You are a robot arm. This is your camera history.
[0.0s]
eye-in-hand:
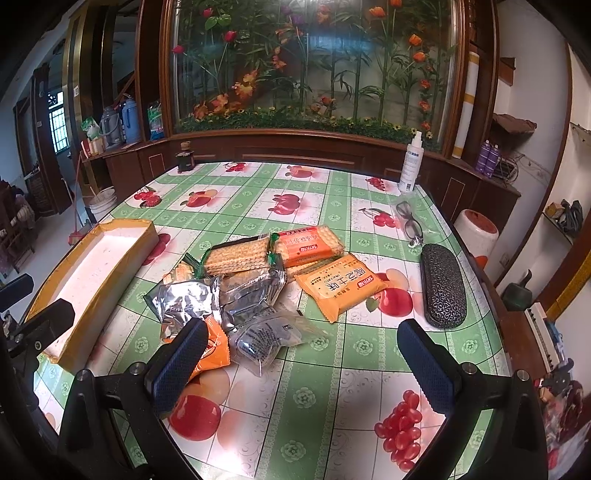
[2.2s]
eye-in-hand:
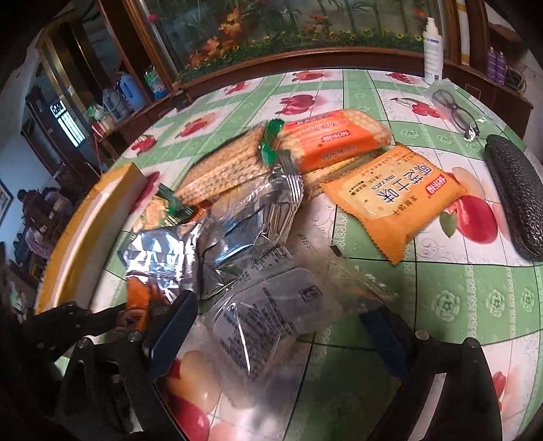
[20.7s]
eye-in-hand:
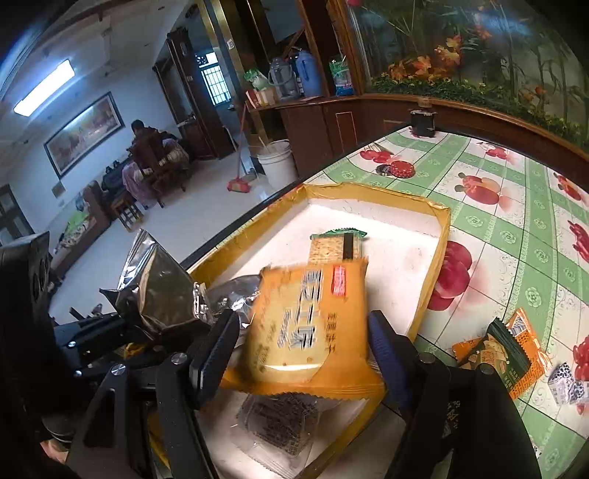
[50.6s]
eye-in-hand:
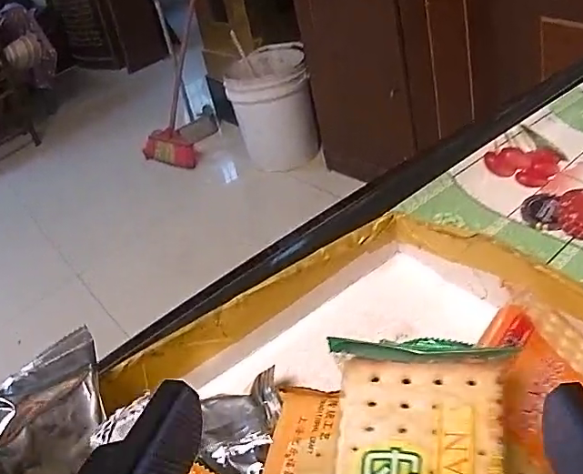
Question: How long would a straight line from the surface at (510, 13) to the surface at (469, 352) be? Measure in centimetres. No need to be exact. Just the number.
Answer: 130

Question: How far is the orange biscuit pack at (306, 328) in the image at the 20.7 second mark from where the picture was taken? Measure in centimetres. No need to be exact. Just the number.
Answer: 11

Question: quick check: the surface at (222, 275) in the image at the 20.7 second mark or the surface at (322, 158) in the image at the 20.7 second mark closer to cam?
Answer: surface at (222, 275) in the image at the 20.7 second mark

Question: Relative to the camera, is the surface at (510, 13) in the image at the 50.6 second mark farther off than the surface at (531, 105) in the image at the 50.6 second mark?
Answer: Yes.

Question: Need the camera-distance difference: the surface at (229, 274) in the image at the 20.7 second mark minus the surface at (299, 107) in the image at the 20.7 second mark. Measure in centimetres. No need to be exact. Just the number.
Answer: -103

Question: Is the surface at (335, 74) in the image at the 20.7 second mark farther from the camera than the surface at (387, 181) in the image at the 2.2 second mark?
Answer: Yes.

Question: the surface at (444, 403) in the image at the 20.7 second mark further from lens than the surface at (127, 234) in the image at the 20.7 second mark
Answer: No.

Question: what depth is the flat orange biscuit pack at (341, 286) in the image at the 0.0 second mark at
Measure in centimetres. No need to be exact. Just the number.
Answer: 28

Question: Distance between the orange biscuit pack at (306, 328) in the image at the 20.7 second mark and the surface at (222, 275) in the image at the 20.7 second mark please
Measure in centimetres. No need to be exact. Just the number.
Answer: 14

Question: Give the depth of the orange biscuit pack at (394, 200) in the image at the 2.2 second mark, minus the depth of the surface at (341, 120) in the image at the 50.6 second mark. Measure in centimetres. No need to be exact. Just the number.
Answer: -160

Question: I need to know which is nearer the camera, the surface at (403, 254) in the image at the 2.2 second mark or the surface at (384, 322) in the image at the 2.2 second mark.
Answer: surface at (384, 322) in the image at the 2.2 second mark

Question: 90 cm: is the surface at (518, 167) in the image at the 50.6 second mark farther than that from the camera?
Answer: No.

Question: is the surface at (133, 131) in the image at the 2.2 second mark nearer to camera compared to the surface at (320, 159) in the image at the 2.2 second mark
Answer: No.

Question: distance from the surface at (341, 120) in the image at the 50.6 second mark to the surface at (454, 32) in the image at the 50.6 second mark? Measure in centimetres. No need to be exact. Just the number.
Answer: 50

